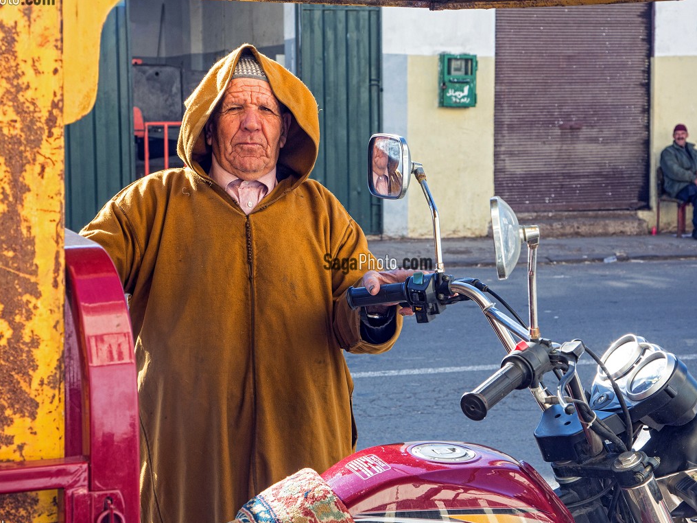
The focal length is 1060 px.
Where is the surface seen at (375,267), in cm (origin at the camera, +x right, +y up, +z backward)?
(7, -2, -291)

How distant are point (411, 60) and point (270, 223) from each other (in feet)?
33.7

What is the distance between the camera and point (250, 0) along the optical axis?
6.34 feet

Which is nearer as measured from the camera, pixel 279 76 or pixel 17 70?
pixel 17 70

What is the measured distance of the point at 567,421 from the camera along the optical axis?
2.10 meters

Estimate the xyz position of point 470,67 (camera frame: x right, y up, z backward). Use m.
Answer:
(1.48, 2.36, -12.88)

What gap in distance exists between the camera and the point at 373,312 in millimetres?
2571

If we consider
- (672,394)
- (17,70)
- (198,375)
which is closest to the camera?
(17,70)

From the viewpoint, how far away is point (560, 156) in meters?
13.7

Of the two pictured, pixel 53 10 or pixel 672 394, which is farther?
pixel 672 394

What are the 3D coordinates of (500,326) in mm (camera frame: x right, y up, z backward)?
(292, -125, -2034)

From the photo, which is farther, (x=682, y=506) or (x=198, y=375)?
(x=198, y=375)

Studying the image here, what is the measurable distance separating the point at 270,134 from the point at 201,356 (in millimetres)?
622

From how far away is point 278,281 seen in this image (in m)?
2.81

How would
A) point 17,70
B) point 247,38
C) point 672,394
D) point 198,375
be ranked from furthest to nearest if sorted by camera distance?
point 247,38, point 198,375, point 672,394, point 17,70

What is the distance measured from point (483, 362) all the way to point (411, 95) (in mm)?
6650

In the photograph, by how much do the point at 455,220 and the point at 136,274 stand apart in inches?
417

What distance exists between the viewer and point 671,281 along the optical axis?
10254 mm

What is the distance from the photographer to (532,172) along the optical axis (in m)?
13.6

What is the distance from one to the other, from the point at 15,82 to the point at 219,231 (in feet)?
4.79

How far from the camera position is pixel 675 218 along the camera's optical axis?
14091 millimetres

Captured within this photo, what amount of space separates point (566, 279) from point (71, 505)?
931 centimetres

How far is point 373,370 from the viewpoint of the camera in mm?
6622
